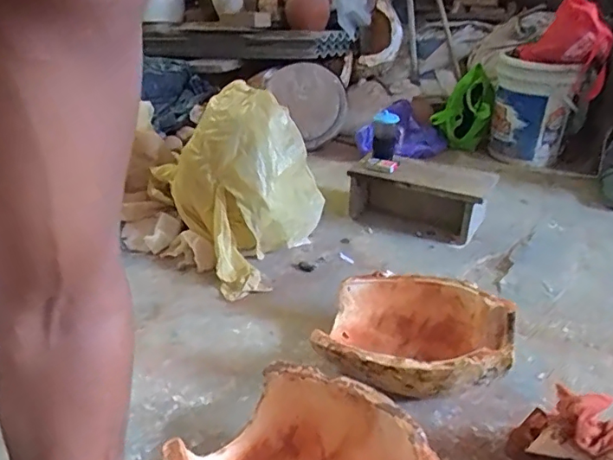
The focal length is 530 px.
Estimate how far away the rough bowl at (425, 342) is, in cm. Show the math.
Endpoints: (310, 334), (514, 351)
Actual span ≈ 38.3 cm
Apparent span = √((514 − 310)² + (351 − 334)²) = 205 px
Depth = focal length × actual span ÷ apparent span = 530 × 38.3 ÷ 205 = 99.0 cm
